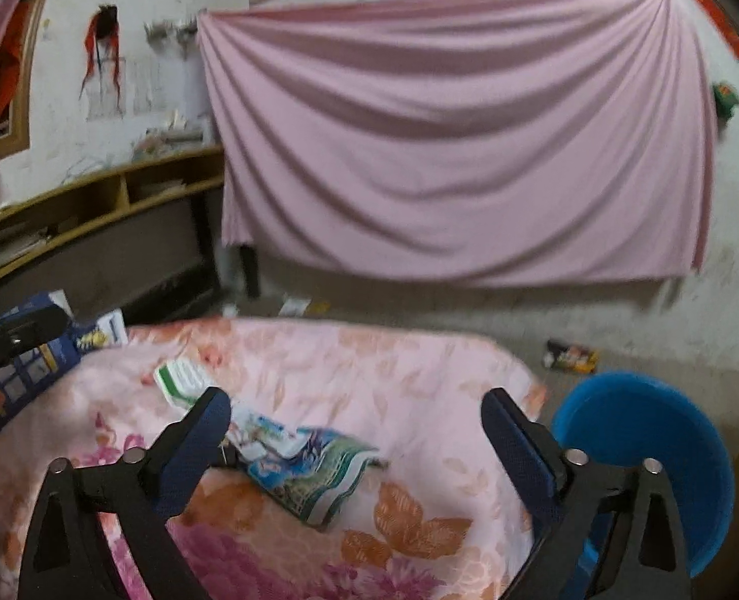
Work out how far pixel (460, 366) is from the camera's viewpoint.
25.2 cm.
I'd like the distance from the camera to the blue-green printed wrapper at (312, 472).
16.2 cm.
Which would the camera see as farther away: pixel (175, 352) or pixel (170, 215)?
Pixel (170, 215).
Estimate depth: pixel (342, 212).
99.9 cm.
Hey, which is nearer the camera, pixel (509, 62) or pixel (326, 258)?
Pixel (509, 62).
